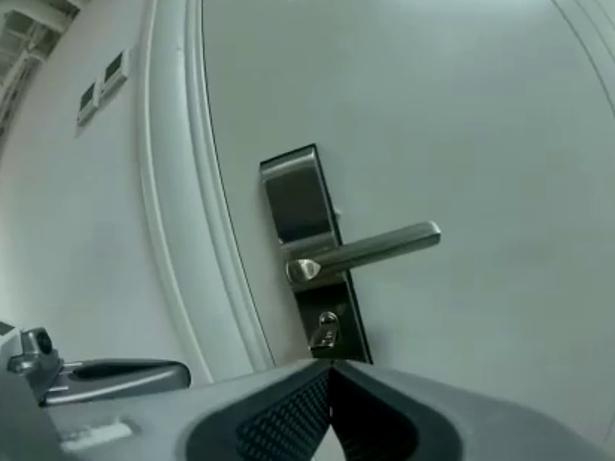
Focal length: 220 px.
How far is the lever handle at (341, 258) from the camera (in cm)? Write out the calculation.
True size: about 12.9 cm
Edge pixels: (286, 274), (438, 231)
Size in the image = sqrt((438 - 286)^2 + (274 - 231)^2) = 158 px
Depth = focal length * true size / size in the image = 220 * 12.9 / 158 = 18.0 cm
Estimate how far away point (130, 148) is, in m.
0.277
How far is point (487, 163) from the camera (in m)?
0.209
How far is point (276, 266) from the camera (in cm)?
26.0
